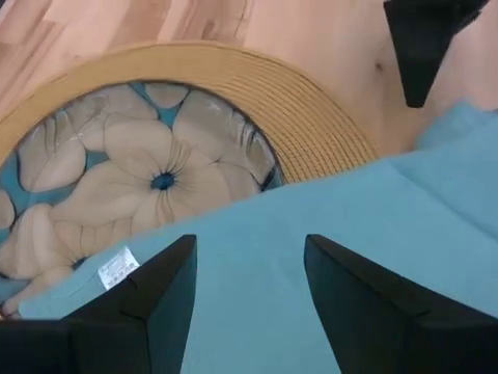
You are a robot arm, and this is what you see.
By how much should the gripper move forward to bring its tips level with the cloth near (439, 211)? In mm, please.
The cloth near (439, 211) is 97 millimetres ahead.

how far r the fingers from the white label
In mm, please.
It's 141 millimetres.

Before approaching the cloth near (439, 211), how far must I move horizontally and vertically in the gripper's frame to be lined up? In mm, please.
Move the gripper 128 millimetres to the right and 31 millimetres down.

